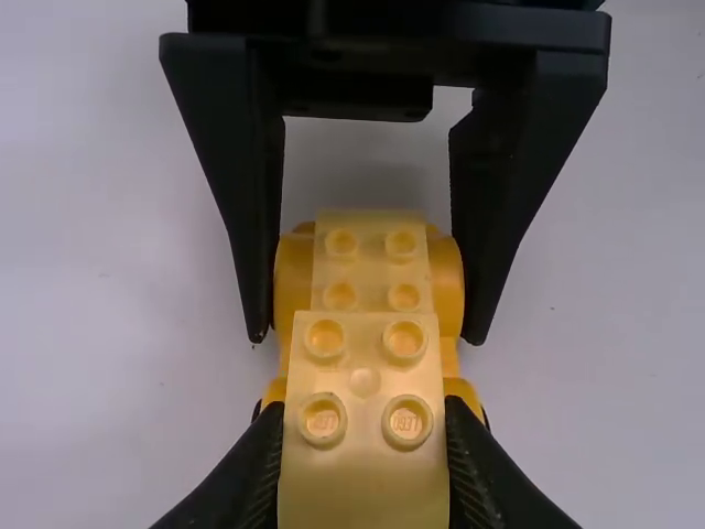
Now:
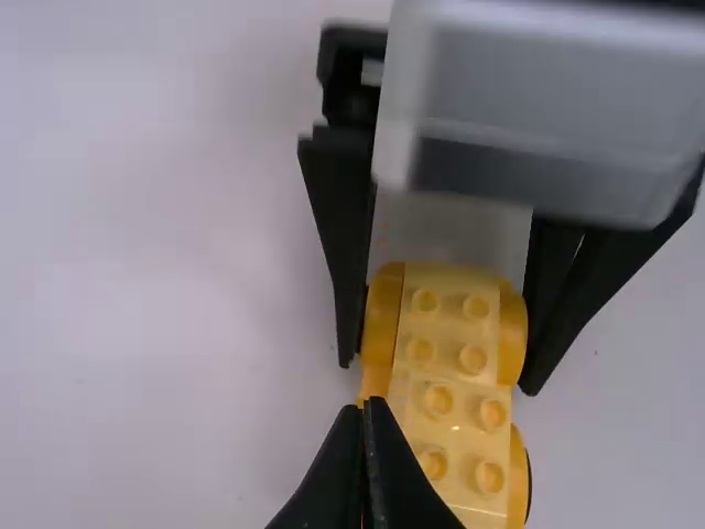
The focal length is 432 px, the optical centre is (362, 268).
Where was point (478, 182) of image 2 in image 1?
moved
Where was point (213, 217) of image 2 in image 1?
[97, 215]
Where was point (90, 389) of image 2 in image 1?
out of view
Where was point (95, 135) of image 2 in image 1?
out of view
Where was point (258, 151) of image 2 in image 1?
[148, 140]
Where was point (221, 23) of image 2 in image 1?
[98, 17]
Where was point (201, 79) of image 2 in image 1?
[76, 74]
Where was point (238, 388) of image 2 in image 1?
[138, 404]
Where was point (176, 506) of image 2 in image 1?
out of view
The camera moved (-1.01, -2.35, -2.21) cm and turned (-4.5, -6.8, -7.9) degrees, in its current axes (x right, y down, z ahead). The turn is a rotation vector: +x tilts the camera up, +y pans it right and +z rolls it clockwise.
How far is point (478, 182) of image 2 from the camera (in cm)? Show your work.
Same point in image 1: it moved, so can't triangulate
Depth ≈ 7.6 cm
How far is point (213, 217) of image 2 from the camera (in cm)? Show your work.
Same point in image 1: (97, 215)
Lens distortion: small
With the camera's turn undone = (97, 215) rotated by (4.5, 6.8, 7.9) degrees = (171, 153)
Parallax in y = 153 - 217 = -64 px
Pixels from centre = 153 - 268 = -115 px
Depth = (focal length · move down - pixels from centre · move ahead) / parallax = (432 · (-2.35) - (-115) · (-2.21)) / (-64) = (-1015.2 - 254.15) / (-64) = -1269.35 / (-64) = 19.8 cm
